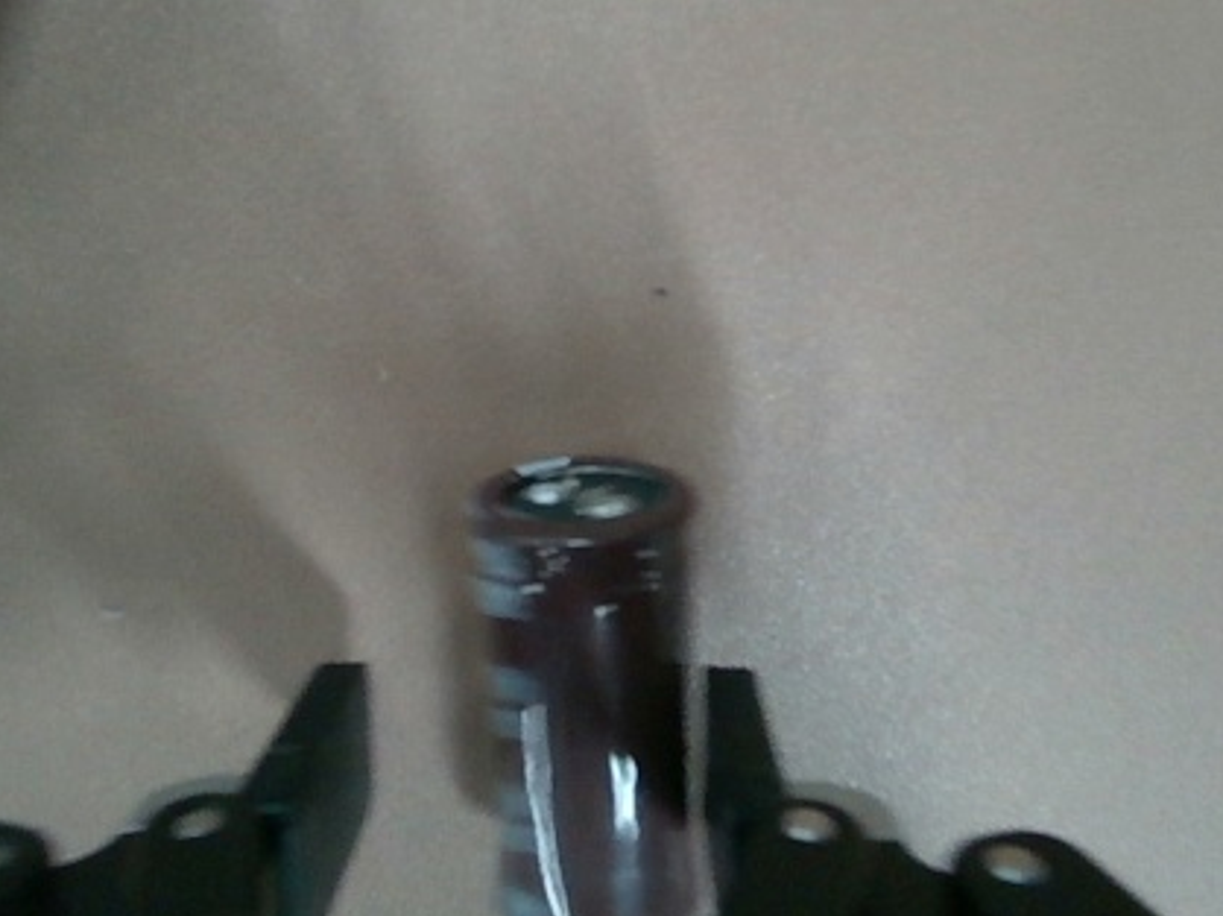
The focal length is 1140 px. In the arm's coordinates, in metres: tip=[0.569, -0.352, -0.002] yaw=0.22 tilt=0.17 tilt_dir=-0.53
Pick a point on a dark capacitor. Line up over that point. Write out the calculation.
Dark capacitor: pixel (586, 706)
Spot straight below the gripper: (532, 766)
Error right in the image ~ 0.005 m
Error up in the image ~ 0.024 m
Image right, in the arm's axes = (cos(yaw), sin(yaw)) = (cos(0.22), sin(0.22)) = (0.976, 0.218)
Image up, in the arm's axes = (-sin(yaw), cos(yaw)) = (-0.218, 0.976)
Move = error right * image right + error up * image up = 0.005 * (0.976, 0.218) + 0.024 * (-0.218, 0.976) = (0.000, 0.025) m
Goal = tip + move = (0.569, -0.352) + (0.000, 0.025) = (0.569, -0.327) m
Length of the move = sqrt(0.000**2 + 0.025**2) = 0.025 m
Already lined up (within 0.02 m)? 0.025 >= 0.02, so no
